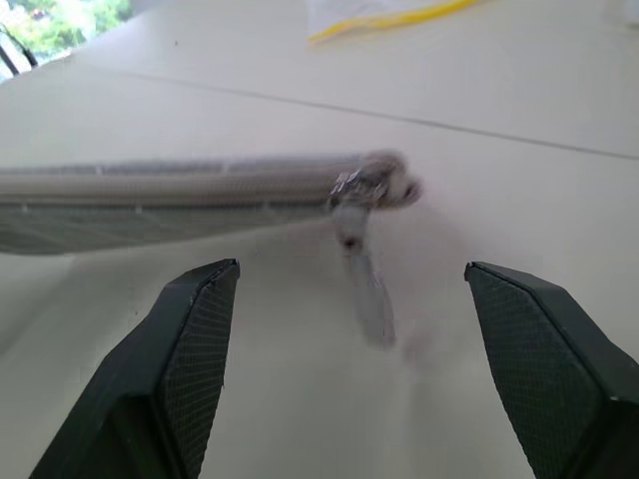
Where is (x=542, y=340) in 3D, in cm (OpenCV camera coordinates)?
(4.0, 1.8, 6.8)

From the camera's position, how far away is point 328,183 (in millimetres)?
115

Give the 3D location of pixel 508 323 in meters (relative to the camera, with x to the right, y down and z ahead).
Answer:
(0.040, 0.018, 0.081)

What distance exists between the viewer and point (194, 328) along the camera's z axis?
6.8 cm

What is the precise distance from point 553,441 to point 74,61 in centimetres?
74.1

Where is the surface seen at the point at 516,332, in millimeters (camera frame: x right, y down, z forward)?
(40, 19, 77)

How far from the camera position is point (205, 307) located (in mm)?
75

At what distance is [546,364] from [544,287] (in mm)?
15

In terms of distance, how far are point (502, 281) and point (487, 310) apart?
0.011 metres

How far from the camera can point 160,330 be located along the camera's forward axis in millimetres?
64

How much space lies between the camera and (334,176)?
0.371ft

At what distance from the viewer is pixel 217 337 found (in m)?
0.081

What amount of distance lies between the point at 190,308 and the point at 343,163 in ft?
0.210

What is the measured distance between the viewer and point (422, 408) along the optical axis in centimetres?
12.1

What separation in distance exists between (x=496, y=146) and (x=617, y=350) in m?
0.187

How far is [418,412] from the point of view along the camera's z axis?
0.395 feet

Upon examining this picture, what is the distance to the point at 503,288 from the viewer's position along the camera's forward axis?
0.273 ft
